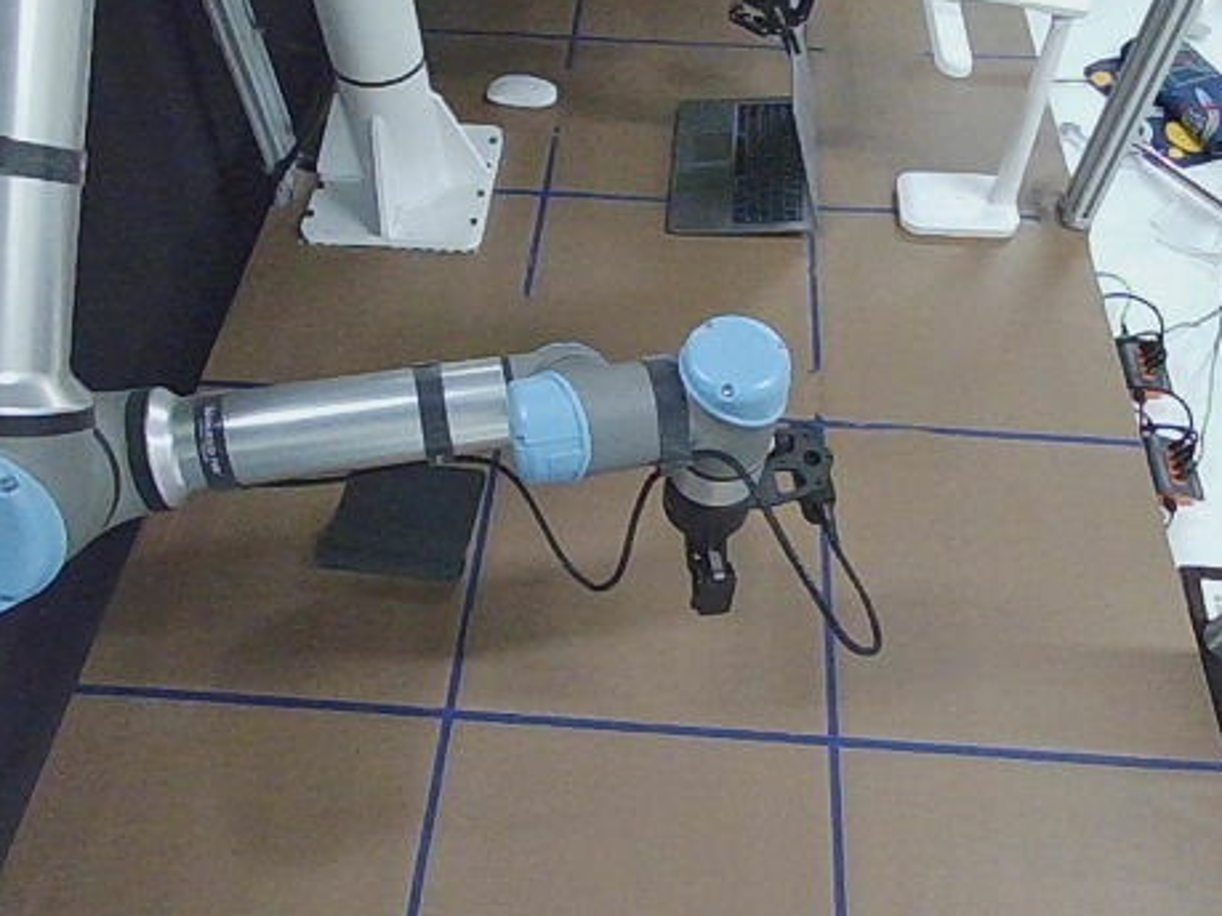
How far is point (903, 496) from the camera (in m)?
1.179
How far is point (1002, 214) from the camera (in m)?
1.430
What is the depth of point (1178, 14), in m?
1.161
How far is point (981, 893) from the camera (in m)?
0.926
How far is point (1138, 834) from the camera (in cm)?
95.5
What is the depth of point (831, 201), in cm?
147.2
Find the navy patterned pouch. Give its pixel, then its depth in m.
(1199, 115), 1.714 m
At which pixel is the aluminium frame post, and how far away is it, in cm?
(1114, 142), 131.5 cm
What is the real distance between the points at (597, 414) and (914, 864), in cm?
58.8
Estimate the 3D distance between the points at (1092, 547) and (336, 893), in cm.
89.1
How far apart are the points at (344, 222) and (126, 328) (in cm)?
32.9
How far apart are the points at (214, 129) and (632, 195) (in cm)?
62.9
